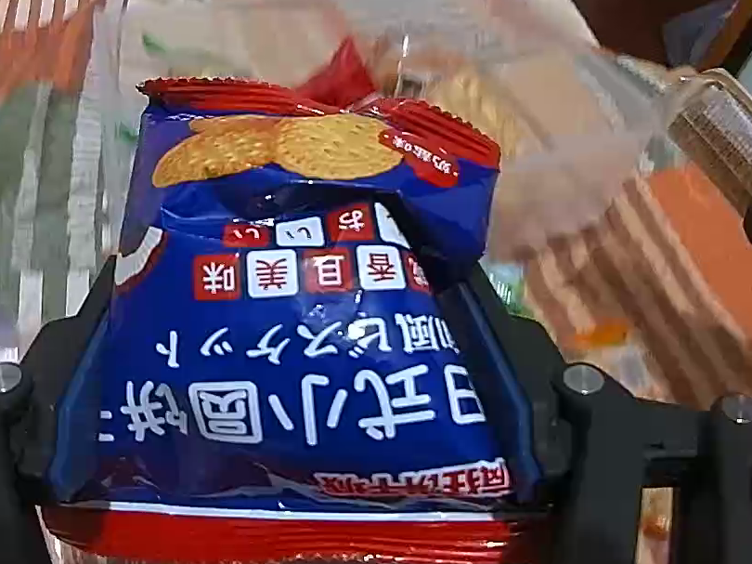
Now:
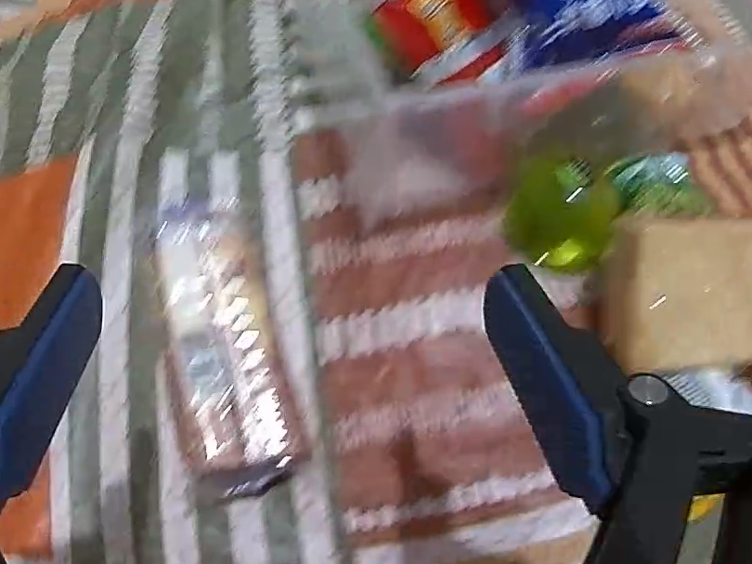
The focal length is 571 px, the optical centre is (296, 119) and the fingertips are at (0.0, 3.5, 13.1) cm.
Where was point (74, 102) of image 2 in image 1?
out of view
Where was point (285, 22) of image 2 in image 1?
[108, 129]
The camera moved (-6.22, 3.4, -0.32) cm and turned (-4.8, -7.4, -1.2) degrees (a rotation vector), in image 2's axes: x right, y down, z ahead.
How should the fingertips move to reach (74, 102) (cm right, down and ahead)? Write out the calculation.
Match in image 1: out of view, so can't triangulate
Depth by eye ≈ 28.9 cm
Right of the camera ≈ -11.9 cm
Down from the camera ≈ -0.9 cm
Offset = (right, down, depth) - fingertips = (-11.9, -0.9, 28.9) - (0.0, 3.5, 13.1) = (-11.9, -4.4, 15.8) cm
Is that point where the fingertips would close? no
